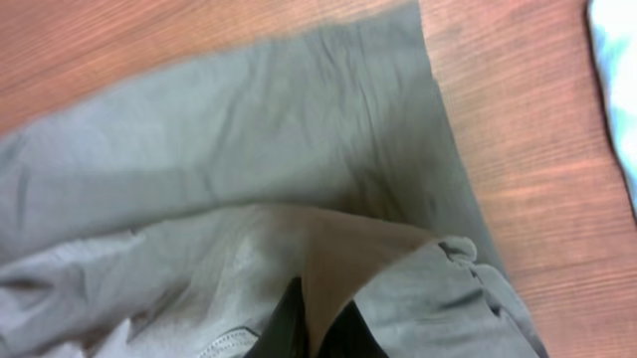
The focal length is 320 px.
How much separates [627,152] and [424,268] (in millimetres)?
156

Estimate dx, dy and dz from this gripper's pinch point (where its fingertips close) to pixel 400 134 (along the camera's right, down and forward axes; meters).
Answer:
(0.066, -0.068, 0.155)

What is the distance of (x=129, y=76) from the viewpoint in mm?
289

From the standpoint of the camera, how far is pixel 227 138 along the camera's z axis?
27.9 cm

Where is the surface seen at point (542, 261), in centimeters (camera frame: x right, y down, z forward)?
(17.3, 6.3, 24.3)

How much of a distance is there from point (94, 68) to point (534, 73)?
367 millimetres

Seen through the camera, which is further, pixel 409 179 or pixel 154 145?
pixel 154 145

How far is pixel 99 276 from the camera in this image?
1.069 ft

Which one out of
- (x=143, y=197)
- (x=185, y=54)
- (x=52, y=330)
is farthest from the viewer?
(x=52, y=330)

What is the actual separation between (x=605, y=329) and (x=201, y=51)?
386mm

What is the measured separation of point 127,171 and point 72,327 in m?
0.189

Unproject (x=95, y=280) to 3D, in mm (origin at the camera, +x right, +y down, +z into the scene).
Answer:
(-226, 106, 327)

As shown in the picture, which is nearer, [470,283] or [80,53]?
[470,283]

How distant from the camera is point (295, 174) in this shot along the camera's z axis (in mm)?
271

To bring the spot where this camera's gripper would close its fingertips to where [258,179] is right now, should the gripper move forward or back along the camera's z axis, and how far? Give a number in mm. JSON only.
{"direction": "forward", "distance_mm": 183}

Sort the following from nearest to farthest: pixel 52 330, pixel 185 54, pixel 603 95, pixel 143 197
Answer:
pixel 603 95 < pixel 185 54 < pixel 143 197 < pixel 52 330

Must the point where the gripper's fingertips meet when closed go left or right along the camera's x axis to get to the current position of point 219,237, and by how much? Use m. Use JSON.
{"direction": "left", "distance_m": 0.086}

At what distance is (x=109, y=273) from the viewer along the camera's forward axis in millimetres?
323

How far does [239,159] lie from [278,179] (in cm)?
3.8

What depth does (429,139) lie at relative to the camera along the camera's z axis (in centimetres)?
24.7

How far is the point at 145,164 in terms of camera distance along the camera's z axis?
297 millimetres

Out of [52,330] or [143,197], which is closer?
[143,197]

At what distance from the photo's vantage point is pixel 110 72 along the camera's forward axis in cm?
29.2

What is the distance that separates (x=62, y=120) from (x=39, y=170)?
60mm

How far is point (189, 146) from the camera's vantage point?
287 millimetres

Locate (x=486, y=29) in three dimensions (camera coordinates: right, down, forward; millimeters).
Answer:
(122, -106, 229)

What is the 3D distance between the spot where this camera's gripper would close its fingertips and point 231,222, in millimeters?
205
